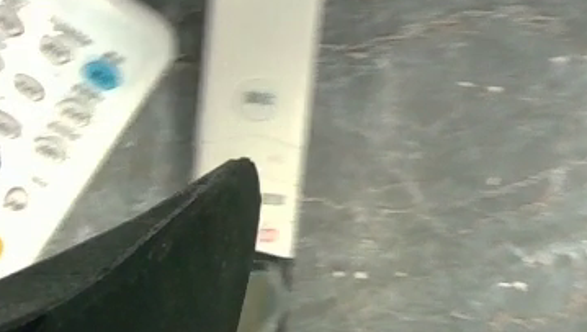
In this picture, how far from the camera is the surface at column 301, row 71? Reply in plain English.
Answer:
The depth is 7.8in.
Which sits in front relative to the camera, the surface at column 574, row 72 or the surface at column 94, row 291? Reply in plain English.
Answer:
Going with the surface at column 94, row 291.
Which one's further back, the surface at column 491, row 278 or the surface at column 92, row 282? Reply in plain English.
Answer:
The surface at column 491, row 278 is the more distant one.
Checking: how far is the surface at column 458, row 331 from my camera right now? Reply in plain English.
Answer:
It's roughly 10.1in from the lens.
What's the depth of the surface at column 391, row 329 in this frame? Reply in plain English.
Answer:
Around 9.9in.
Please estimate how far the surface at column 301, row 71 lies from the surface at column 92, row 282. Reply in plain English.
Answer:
Around 4.5in, point to point.
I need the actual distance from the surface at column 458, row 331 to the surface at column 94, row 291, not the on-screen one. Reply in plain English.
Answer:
My estimate is 7.5in.
